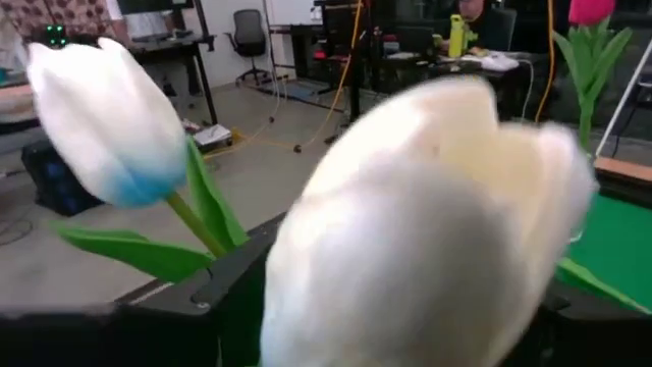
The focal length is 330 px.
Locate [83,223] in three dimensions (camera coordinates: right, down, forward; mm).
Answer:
(-1609, 242, 2130)

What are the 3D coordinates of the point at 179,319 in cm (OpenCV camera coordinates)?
(-2.2, 2.0, 4.8)

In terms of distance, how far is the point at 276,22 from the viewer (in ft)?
14.54

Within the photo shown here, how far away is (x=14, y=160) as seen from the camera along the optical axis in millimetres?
2166

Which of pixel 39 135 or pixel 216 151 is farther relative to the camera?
pixel 216 151

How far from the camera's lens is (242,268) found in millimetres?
75

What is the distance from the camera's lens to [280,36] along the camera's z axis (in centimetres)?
476.5

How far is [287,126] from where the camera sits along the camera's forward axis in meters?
3.36

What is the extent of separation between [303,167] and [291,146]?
1.451 ft

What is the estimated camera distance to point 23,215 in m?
2.27

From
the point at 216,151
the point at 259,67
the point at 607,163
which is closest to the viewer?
the point at 607,163

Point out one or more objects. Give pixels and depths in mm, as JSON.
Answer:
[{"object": "office chair", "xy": [248, 31], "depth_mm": 4867}]

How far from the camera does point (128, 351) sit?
0.04m

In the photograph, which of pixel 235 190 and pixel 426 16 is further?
pixel 426 16

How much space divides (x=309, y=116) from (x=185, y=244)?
211.5 cm

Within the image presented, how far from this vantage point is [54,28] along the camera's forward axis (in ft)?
7.56

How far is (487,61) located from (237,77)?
4175 mm

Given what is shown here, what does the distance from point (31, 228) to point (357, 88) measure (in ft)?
8.26
